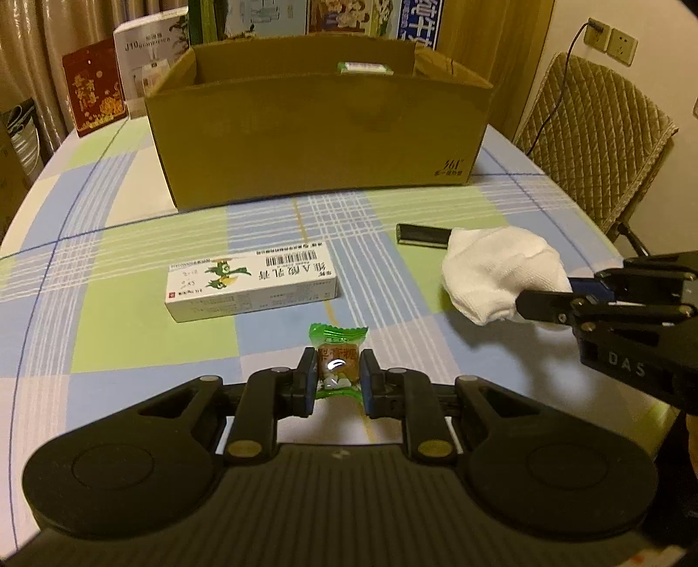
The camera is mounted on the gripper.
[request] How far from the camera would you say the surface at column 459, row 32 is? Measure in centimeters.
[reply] 60.5 centimeters.
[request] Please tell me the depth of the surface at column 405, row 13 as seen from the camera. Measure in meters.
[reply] 0.472 meters.
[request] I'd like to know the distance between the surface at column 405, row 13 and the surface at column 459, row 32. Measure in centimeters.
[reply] 23.7 centimeters.
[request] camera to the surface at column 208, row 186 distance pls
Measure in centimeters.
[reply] 29.1 centimeters.
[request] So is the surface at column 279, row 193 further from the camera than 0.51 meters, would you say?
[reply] Nope.
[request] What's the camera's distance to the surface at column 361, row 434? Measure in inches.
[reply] 7.1 inches.
